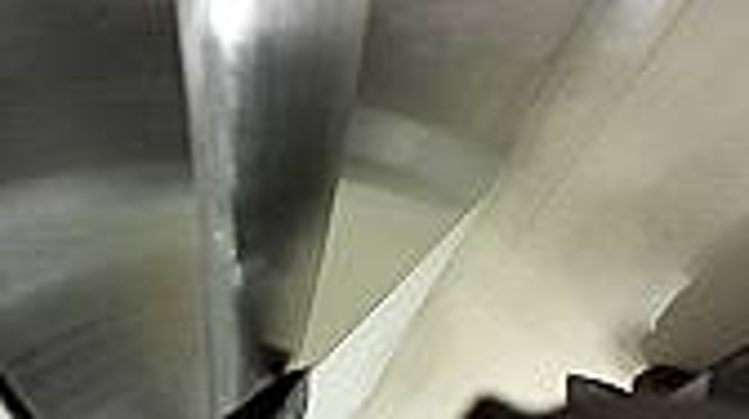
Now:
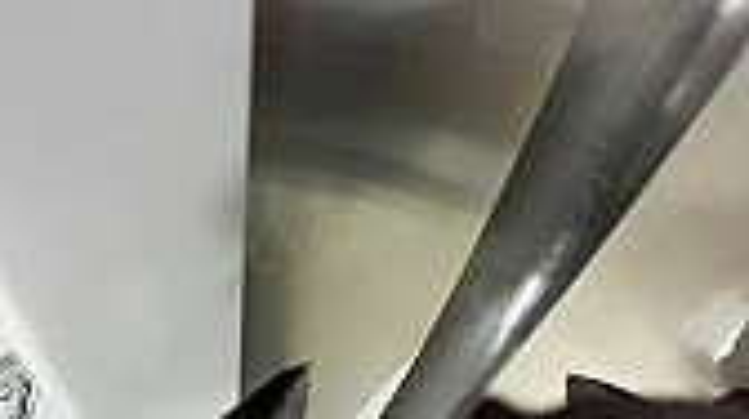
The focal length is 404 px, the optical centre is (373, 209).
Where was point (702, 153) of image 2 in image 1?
[621, 144]
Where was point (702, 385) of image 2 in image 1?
[626, 362]
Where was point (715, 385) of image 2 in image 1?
[637, 362]
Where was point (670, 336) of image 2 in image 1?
[598, 318]
